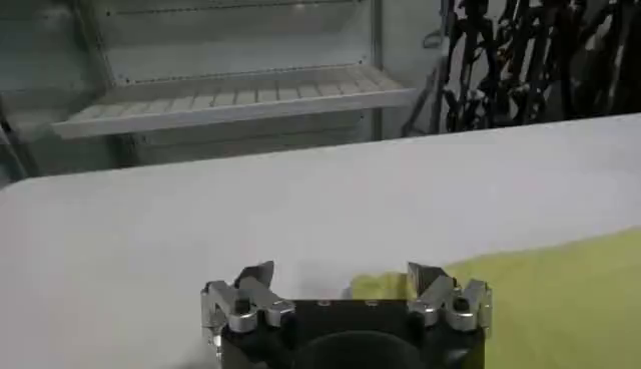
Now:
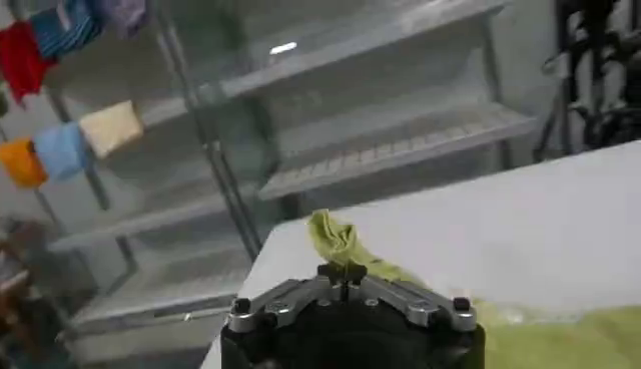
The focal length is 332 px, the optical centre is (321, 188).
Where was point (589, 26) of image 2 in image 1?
[467, 8]
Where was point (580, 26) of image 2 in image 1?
[461, 5]
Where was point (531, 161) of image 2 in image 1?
[400, 136]
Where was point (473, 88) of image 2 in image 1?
[355, 46]
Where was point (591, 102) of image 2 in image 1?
[459, 86]
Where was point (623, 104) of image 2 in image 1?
[483, 94]
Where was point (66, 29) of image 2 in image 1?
out of view
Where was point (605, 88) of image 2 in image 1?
[471, 75]
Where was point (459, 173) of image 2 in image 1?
[329, 139]
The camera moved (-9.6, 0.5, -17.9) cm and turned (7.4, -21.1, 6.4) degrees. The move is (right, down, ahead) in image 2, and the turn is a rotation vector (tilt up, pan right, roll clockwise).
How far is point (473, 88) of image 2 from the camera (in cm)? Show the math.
Match in image 1: (355, 46)
Lens distortion: small
With the camera's turn undone = (355, 46) rotated by (-7.4, 21.1, -6.4) degrees = (469, 73)
Disparity in y = 73 - 88 = -15 px
Pixels from centre = 73 - 188 = -115 px
Depth = (focal length * move down - pixels from centre * move ahead) / disparity = (332 * 0.5 - (-115) * (-17.9)) / (-15) = (166 - 2058.5) / (-15) = -1892.5 / (-15) = 126.2 cm
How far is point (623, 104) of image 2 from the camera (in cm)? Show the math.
Match in image 1: (483, 94)
Lens distortion: small
With the camera's turn undone = (483, 94) rotated by (-7.4, 21.1, -6.4) degrees = (652, 89)
Disparity in x = 652 - 623 = 29 px
Pixels from centre = 652 - 321 = 331 px
Depth = (focal length * move right - pixels from centre * move ahead) / disparity = (332 * (-9.6) - 331 * (-17.9)) / 29 = (-3187.2 - (-5924.9)) / 29 = 2737.7 / 29 = 94.4 cm
